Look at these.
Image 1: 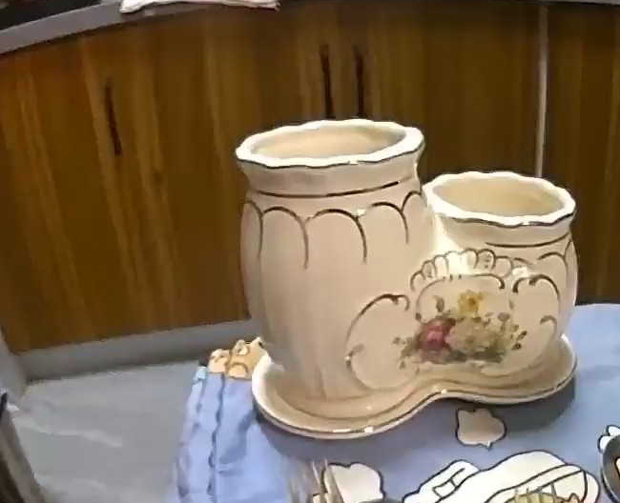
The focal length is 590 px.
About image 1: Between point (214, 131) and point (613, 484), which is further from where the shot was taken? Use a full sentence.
Measured from the camera, the farther of point (613, 484) and point (214, 131) is point (214, 131).
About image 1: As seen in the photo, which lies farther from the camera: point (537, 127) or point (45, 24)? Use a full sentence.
Depth comparison of point (537, 127) and point (45, 24): the farther is point (537, 127).
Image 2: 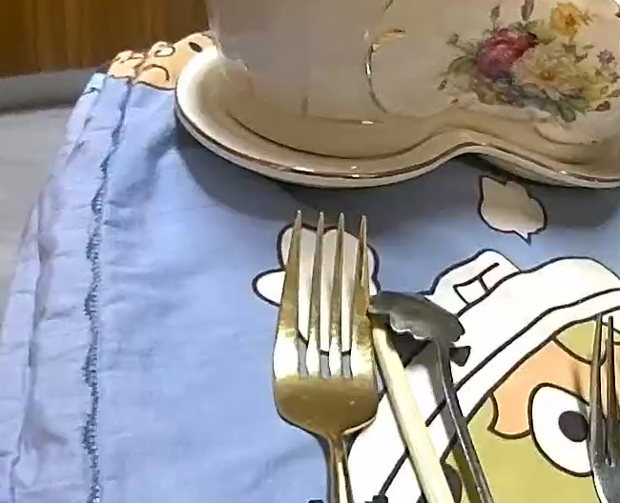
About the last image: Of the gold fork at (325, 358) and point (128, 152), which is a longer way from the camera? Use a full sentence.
Between the gold fork at (325, 358) and point (128, 152), the one lying at greater depth is point (128, 152).
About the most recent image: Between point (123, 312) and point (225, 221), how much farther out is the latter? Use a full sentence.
The extra depth of point (225, 221) over point (123, 312) is 3.3 centimetres.
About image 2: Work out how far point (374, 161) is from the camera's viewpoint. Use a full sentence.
The distance between the lens and point (374, 161) is 18.0 centimetres.
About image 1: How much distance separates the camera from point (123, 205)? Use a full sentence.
The depth of point (123, 205) is 113.7 centimetres.
